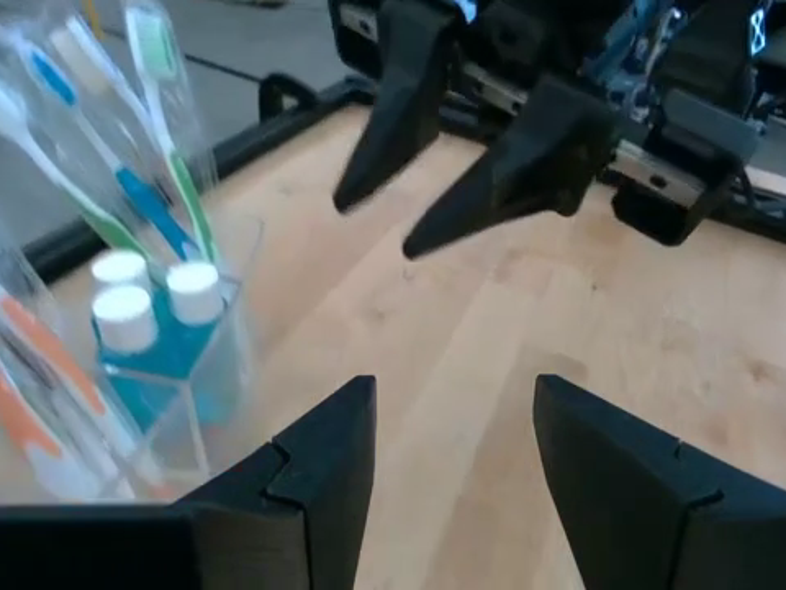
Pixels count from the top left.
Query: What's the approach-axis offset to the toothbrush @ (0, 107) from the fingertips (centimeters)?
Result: 13.5 cm.
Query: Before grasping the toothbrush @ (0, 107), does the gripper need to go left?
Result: Yep.
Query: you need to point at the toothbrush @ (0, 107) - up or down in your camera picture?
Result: Up.
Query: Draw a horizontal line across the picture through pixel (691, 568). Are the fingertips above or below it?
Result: Above.
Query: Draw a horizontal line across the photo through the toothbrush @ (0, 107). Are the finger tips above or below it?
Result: Below.
